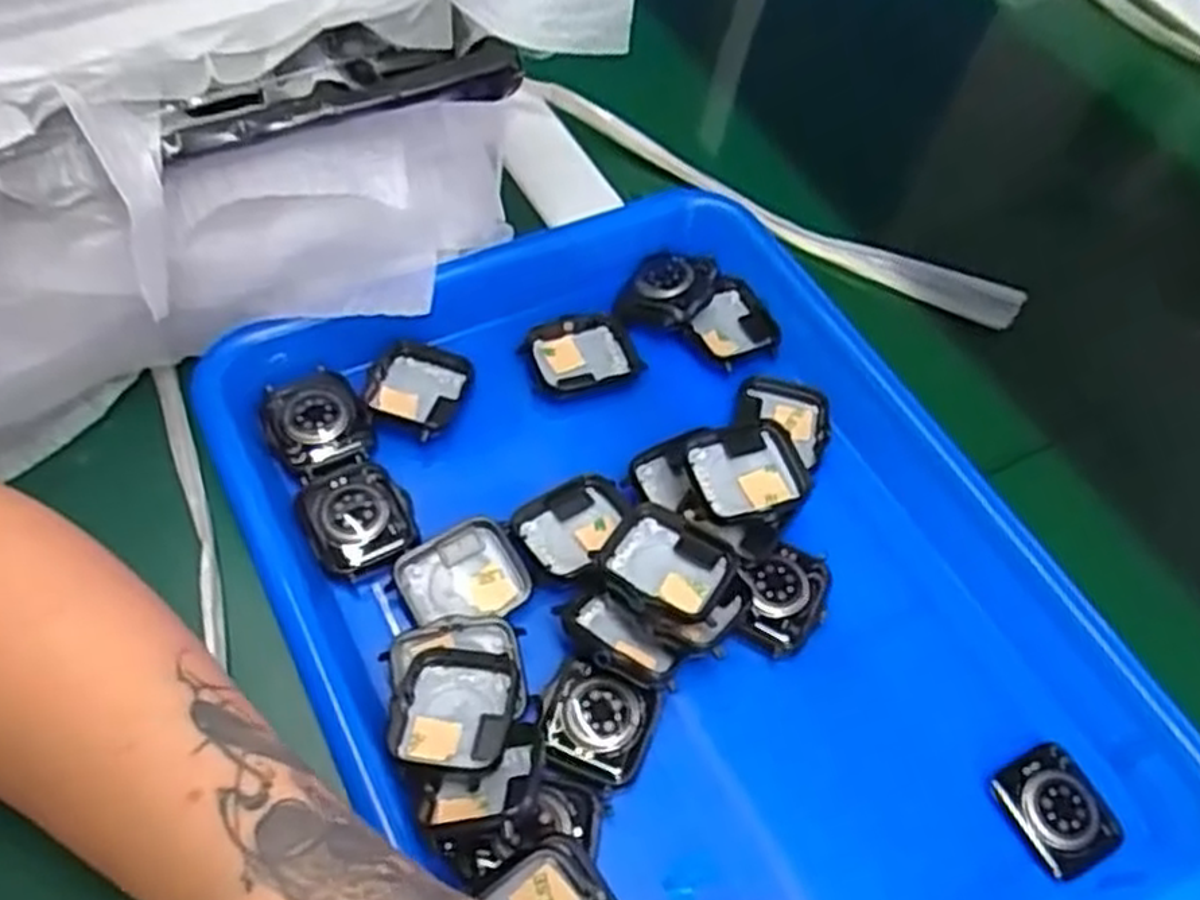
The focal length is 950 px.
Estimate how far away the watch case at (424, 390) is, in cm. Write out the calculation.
Edge pixels: (375, 362), (460, 408)
Real size: about 3.8 cm
Size in pixels = sqrt((460 - 375)^2 + (408 - 362)^2) = 97 px
Distance from the camera = focal length * real size / size in pixels = 950 * 3.8 / 97 = 37.2 cm
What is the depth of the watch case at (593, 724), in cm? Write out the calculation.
Edge pixels: (541, 701), (647, 745)
Real size: about 3.8 cm
Size in pixels = sqrt((647 - 541)^2 + (745 - 701)^2) = 115 px
Distance from the camera = focal length * real size / size in pixels = 950 * 3.8 / 115 = 31.4 cm
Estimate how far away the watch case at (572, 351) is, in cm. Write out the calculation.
Edge pixels: (531, 373), (626, 336)
Real size: about 4.3 cm
Size in pixels = sqrt((626 - 531)^2 + (373 - 336)^2) = 102 px
Distance from the camera = focal length * real size / size in pixels = 950 * 4.3 / 102 = 40.0 cm
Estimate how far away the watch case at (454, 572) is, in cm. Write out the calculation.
Edge pixels: (407, 609), (517, 552)
Real size: about 4.4 cm
Size in pixels = sqrt((517 - 407)^2 + (609 - 552)^2) = 124 px
Distance from the camera = focal length * real size / size in pixels = 950 * 4.4 / 124 = 33.7 cm
